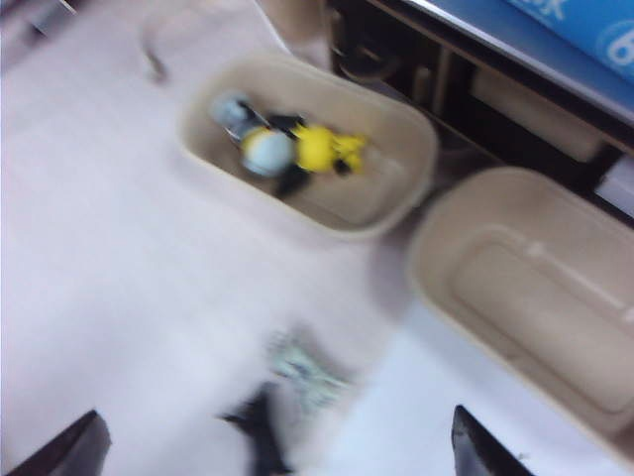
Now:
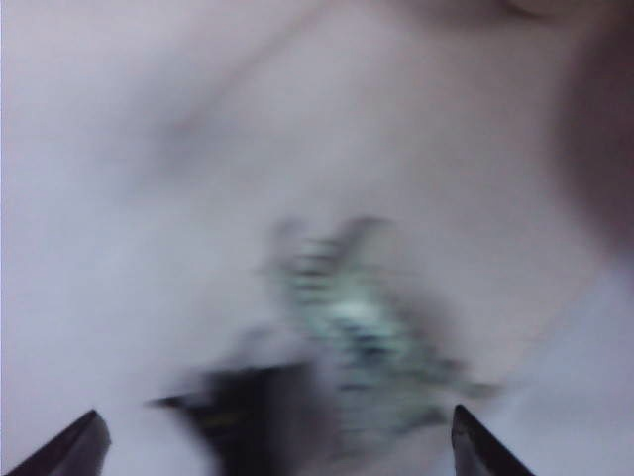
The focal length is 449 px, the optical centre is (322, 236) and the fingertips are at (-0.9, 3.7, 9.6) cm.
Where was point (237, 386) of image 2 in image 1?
[256, 405]
